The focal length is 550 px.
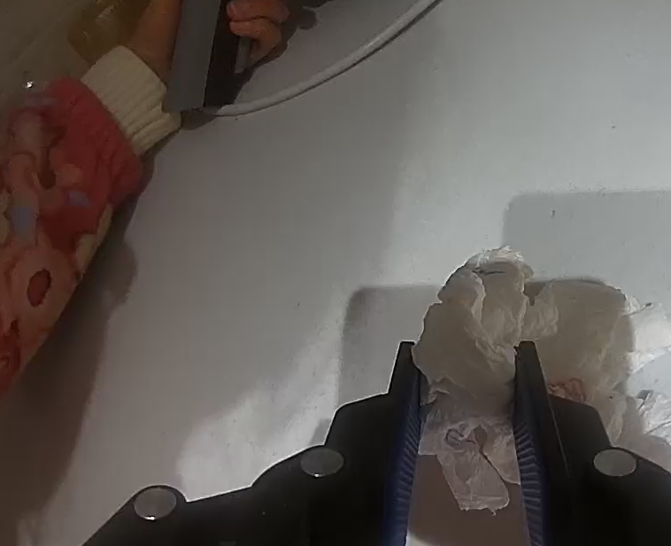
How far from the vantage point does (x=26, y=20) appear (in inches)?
13.94

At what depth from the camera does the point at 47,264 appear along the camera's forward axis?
0.884ft

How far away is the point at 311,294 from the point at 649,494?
0.171m

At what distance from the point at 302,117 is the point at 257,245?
80 mm

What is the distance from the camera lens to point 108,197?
310 millimetres

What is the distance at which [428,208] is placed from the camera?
216mm

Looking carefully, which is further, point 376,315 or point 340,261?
point 340,261

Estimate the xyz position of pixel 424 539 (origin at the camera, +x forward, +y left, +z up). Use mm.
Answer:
(157, -24, -85)

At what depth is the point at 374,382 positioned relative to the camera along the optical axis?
0.192 metres

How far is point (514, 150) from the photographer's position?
0.683 ft

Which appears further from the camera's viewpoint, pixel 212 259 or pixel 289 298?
pixel 212 259

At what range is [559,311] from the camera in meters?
0.134

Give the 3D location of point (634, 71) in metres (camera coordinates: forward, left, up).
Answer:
(0.196, -0.125, 0.086)

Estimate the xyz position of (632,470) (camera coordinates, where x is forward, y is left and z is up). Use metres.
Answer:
(0.070, -0.043, -0.031)

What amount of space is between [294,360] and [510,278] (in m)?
0.105

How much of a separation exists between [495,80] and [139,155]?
0.228 m

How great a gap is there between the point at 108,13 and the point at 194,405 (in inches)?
10.78

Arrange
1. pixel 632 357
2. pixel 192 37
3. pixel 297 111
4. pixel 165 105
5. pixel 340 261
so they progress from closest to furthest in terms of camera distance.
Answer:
pixel 632 357 → pixel 340 261 → pixel 297 111 → pixel 192 37 → pixel 165 105

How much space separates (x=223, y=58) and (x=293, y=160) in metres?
0.109

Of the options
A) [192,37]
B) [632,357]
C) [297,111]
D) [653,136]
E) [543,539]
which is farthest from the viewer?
[192,37]

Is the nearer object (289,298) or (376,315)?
(376,315)

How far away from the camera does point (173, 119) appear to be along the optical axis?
1.125ft

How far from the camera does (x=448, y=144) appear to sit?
22.7 centimetres
